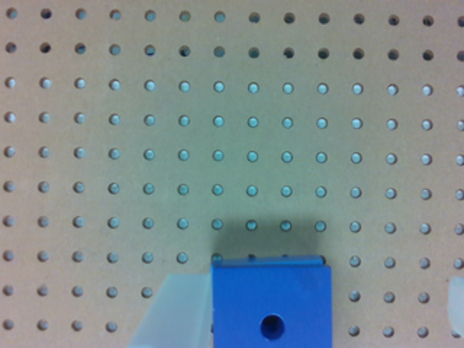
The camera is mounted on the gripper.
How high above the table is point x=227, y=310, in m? 0.030 m
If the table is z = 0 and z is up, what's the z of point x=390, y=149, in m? 0.000 m
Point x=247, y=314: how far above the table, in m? 0.030 m
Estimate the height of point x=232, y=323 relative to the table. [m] 0.030 m
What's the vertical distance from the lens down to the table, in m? 0.329 m
